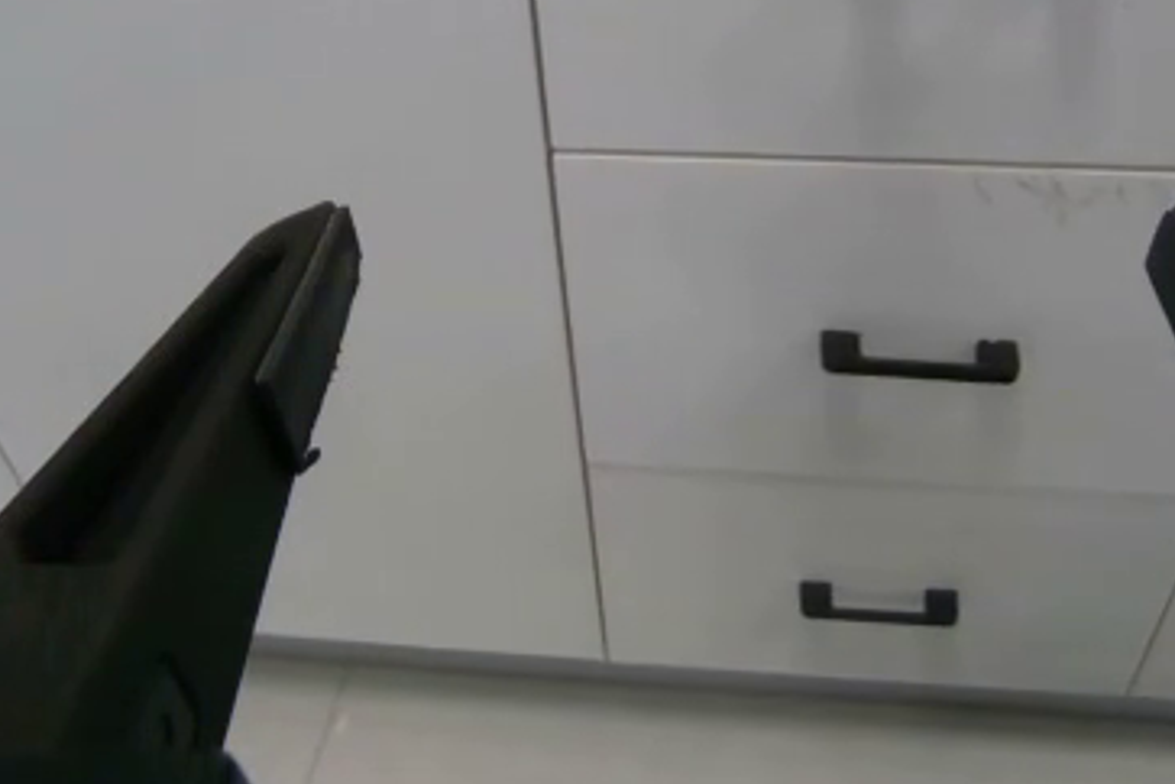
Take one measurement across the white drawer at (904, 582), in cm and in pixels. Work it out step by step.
True size ≈ 36.0 cm
Edge pixels: (605, 567), (1167, 597)
Apparent size = √((1167 − 605)² + (597 − 567)²) = 563 px
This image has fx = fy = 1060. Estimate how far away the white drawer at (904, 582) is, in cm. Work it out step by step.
Depth = focal length × true size / apparent size = 1060 × 36.0 / 563 = 67.8 cm
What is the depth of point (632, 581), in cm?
70.0
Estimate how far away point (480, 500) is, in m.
0.657
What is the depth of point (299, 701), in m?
0.846
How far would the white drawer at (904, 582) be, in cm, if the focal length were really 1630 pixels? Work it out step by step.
Depth = focal length × true size / apparent size = 1630 × 36.0 / 563 = 104.2 cm
